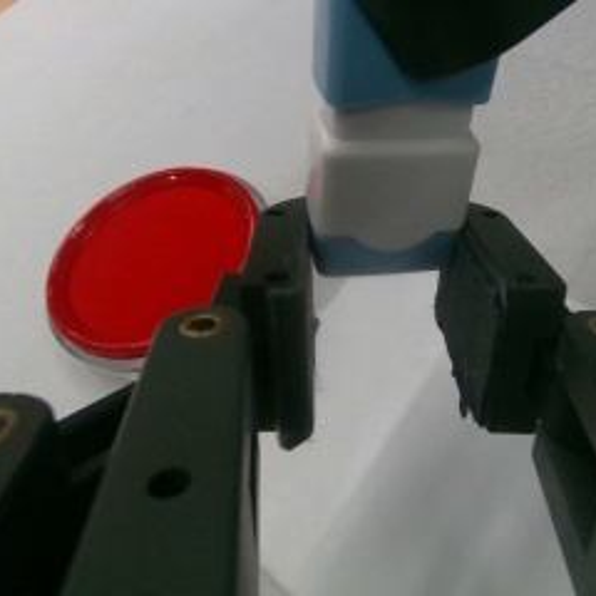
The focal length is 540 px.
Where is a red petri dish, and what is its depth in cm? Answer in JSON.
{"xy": [152, 249], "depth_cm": 18.2}
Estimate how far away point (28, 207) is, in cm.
23.0
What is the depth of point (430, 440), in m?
0.140
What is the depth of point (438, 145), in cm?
7.9
